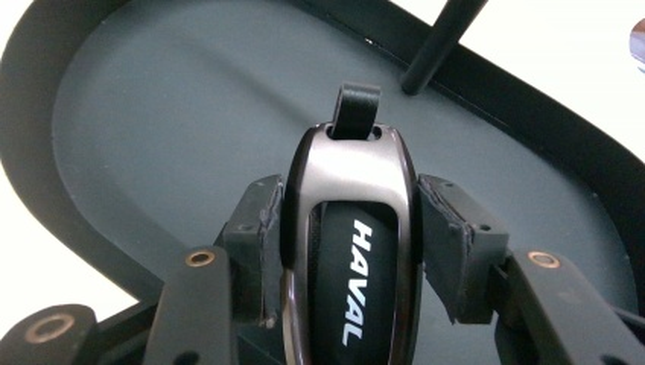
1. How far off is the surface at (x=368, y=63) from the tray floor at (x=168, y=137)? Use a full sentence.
Going straight from the tray floor at (x=168, y=137) to the surface at (x=368, y=63) covers 10.6 cm.
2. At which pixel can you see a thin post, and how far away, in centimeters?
(x=441, y=46), 13.1 cm
